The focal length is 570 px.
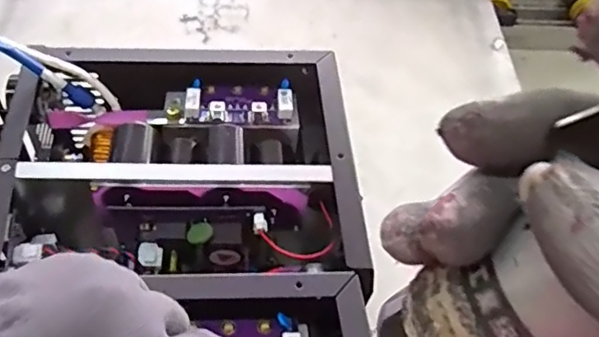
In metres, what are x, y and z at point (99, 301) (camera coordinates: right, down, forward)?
(-0.073, 0.048, 0.201)

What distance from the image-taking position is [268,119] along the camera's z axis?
41.9 centimetres

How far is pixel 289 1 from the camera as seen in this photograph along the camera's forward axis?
68.4 centimetres

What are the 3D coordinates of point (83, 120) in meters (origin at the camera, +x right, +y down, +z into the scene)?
(-0.164, -0.036, 0.413)

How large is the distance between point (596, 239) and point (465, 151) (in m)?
0.045

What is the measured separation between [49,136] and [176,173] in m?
0.145

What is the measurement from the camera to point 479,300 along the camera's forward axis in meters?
0.149

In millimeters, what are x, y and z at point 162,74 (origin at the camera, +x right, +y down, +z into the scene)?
(-109, -75, 441)

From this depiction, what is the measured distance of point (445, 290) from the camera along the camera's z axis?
6.23 inches

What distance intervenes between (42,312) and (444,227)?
0.143m

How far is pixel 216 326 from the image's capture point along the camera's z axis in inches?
12.75

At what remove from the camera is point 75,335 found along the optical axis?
0.194 metres

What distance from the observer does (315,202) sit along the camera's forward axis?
38.2cm

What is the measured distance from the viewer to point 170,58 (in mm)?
413

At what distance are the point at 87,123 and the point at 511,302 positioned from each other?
1.153 ft

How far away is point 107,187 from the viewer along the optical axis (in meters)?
0.352
